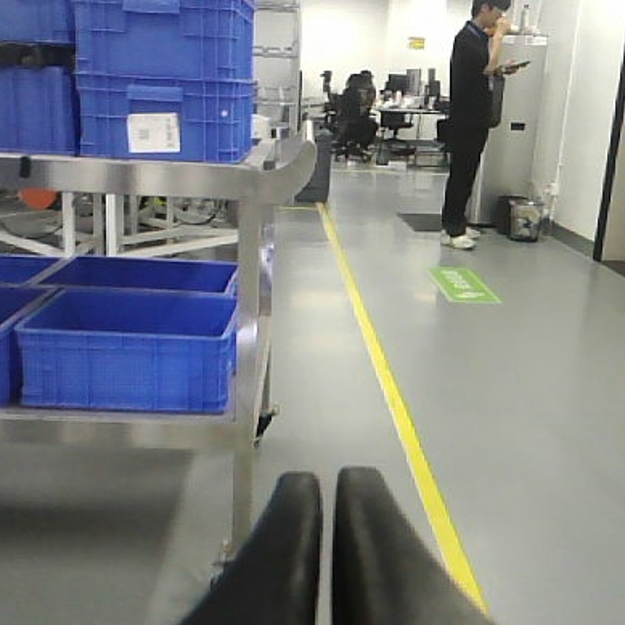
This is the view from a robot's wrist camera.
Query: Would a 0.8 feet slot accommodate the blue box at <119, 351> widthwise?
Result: No.
